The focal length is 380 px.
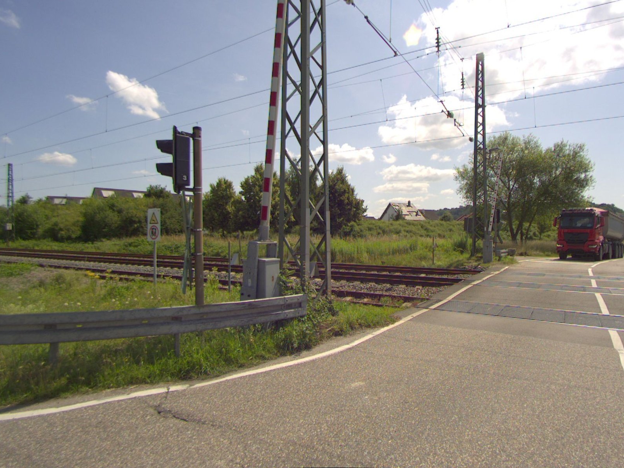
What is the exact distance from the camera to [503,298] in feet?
30.7

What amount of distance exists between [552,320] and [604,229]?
1044 inches

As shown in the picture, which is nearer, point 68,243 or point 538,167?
point 538,167

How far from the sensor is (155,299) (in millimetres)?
7878

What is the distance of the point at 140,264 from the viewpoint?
841 inches

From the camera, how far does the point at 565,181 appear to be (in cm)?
3719

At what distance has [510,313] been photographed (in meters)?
7.69

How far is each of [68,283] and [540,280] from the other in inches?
591

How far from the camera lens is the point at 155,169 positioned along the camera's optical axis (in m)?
4.82

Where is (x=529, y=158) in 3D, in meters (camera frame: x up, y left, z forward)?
(7.49, -22.33, 38.12)

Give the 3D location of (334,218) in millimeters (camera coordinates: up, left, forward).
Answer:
(1711, -2742, 45300)

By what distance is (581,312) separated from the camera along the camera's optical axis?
7.76 metres

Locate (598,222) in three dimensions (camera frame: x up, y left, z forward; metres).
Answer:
(0.70, -18.99, 24.32)

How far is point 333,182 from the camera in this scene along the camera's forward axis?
151ft

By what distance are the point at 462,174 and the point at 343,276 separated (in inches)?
1250

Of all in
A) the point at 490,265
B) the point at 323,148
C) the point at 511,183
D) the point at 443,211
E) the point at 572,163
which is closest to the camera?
the point at 323,148

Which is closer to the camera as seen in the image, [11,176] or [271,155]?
[271,155]

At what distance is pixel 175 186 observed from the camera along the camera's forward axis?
16.1 ft

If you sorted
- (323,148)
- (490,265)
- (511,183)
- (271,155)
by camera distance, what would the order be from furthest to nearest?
(511,183), (490,265), (323,148), (271,155)

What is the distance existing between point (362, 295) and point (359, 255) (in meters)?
12.6

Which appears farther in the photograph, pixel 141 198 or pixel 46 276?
pixel 141 198

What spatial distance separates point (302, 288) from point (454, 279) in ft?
31.1

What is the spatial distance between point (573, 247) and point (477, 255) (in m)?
9.73
